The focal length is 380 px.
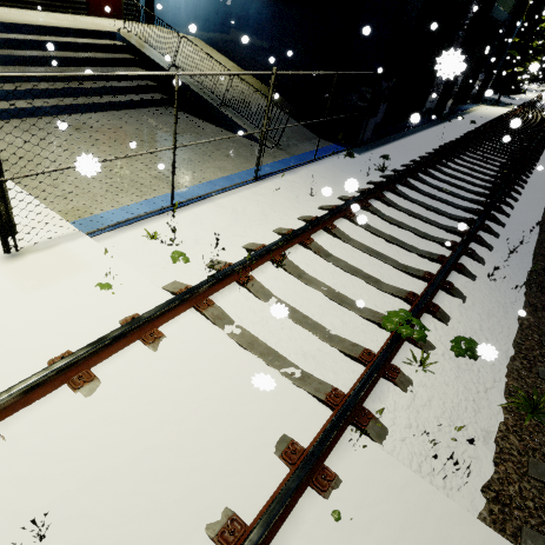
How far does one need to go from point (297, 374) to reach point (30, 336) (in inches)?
104

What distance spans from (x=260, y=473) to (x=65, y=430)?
158cm

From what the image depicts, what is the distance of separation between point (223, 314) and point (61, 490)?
222 cm

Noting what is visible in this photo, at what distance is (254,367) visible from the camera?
379cm

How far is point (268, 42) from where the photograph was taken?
1253cm

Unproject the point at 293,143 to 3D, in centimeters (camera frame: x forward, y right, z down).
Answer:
(1069, 60, -368)

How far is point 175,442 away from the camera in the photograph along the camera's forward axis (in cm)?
305

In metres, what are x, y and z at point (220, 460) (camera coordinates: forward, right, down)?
(2.99, -0.41, 1.50)

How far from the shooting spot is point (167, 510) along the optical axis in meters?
2.64

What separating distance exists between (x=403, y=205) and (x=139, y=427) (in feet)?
23.3

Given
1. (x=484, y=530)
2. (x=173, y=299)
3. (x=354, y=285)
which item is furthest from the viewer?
(x=354, y=285)

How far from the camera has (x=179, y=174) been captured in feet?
24.7

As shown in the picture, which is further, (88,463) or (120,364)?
(120,364)

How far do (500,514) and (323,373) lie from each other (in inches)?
73.8

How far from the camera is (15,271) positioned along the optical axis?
4242mm

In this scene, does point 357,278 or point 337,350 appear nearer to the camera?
point 337,350

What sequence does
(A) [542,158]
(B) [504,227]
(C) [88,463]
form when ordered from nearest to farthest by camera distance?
(C) [88,463], (B) [504,227], (A) [542,158]

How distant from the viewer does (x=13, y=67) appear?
8.91 metres

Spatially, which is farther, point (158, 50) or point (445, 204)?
point (158, 50)

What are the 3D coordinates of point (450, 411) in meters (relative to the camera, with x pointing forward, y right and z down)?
(3.98, 1.86, 1.45)

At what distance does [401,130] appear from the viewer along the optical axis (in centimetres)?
1491

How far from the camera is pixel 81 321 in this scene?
12.6ft

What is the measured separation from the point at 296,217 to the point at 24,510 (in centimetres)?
552
